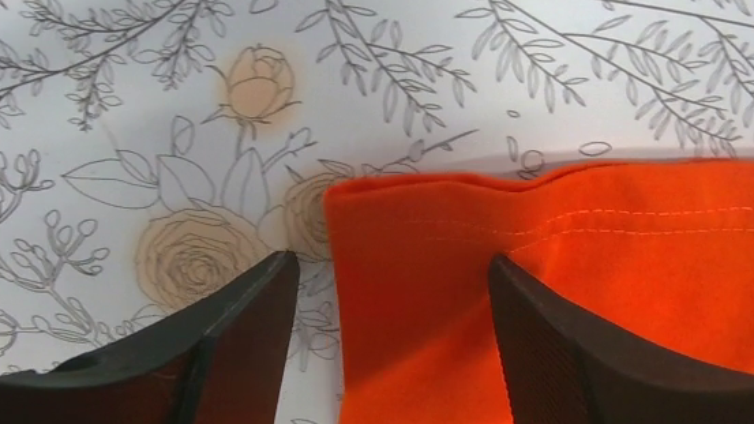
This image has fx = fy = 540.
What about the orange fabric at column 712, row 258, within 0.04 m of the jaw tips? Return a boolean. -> False
